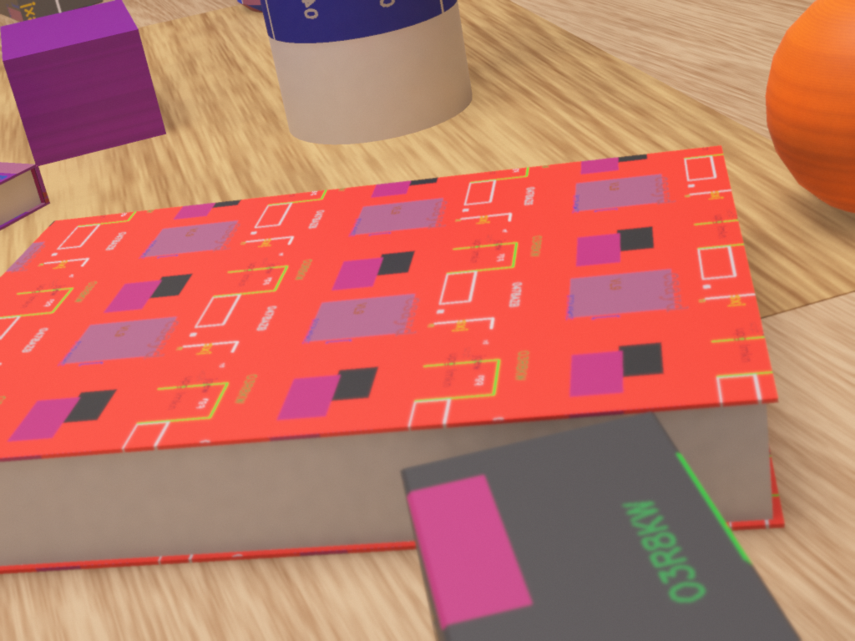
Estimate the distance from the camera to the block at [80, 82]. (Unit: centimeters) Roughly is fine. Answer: 53 centimeters
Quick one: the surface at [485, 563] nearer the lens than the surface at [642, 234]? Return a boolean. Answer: true
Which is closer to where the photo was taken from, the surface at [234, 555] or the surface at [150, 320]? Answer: the surface at [234, 555]
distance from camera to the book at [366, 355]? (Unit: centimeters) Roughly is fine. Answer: 27 centimeters
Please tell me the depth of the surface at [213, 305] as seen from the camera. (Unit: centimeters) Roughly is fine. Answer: 31 centimeters
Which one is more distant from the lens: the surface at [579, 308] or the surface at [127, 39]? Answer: the surface at [127, 39]
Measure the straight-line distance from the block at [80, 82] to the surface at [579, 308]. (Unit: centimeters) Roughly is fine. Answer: 32 centimeters
